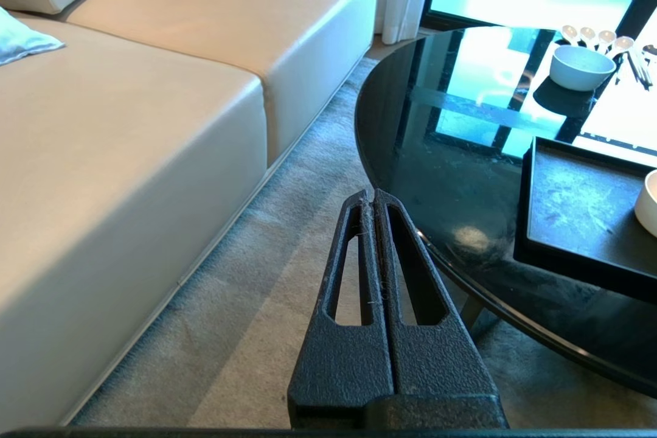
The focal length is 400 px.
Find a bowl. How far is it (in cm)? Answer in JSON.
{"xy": [581, 67], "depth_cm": 83.3}
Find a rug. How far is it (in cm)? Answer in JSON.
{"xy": [203, 375], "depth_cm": 80.7}
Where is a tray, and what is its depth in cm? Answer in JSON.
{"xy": [584, 239], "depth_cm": 50.6}
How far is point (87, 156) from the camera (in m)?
0.590
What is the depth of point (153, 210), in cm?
61.8
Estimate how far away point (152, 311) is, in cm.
73.4
